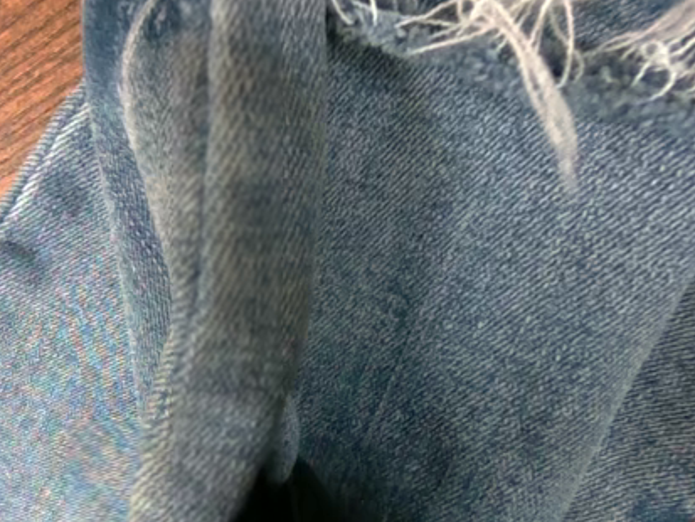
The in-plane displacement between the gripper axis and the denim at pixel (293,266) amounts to zero centimetres right and four centimetres up.
